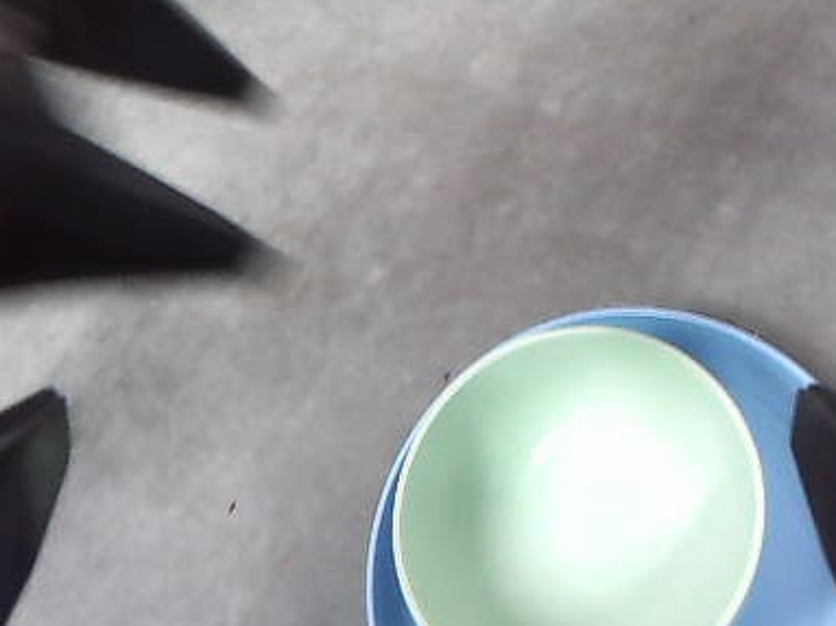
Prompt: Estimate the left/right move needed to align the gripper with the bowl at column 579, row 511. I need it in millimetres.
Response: Maybe 60 millimetres to the right.

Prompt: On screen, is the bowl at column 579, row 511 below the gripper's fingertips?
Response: Yes.

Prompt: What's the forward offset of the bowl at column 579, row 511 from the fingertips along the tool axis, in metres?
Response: I'd say 0.219 metres.

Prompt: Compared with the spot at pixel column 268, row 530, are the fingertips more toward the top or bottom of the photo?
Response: The fingertips are nearer the top of the photo than the spot at pixel column 268, row 530.

